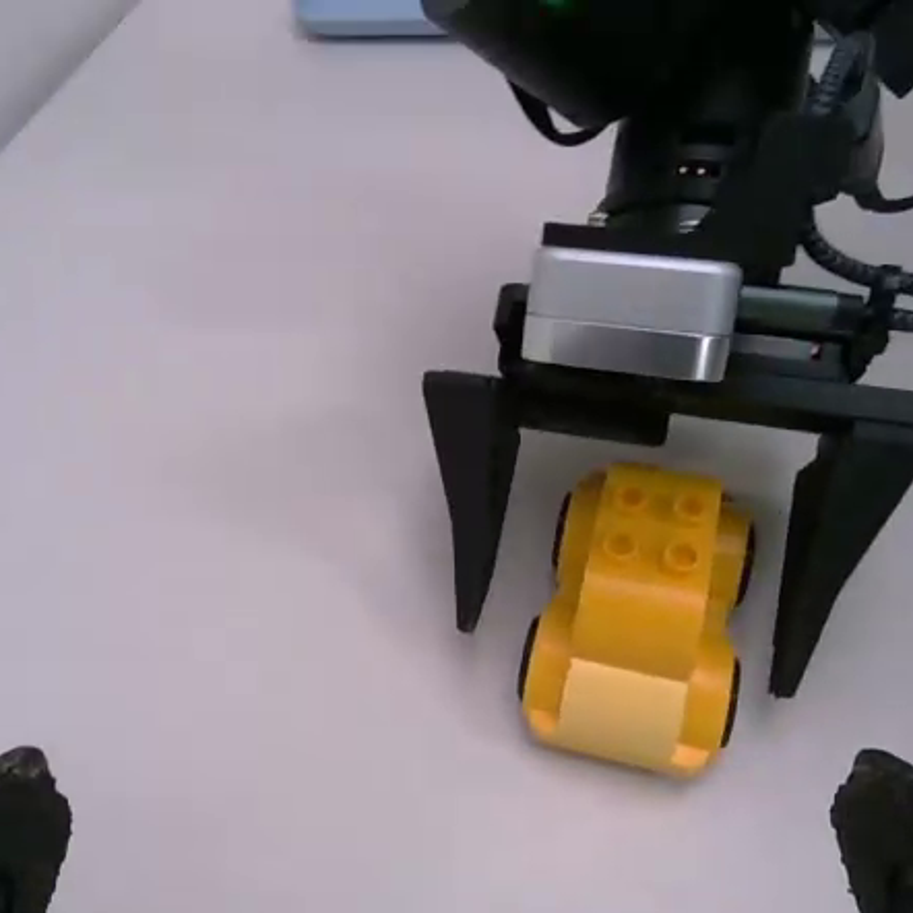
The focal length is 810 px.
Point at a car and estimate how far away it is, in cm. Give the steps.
Position in the image: (643, 618)
Edges: (613, 763), (668, 469)
Size in the image = sqrt((668 - 613)^2 + (763 - 469)^2) = 299 px
Real size: about 8.4 cm
Distance = focal length * real size / size in the image = 810 * 8.4 / 299 = 22.8 cm
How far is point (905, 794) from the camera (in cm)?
8.2
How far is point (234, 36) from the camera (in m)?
0.540
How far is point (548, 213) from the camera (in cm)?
39.1
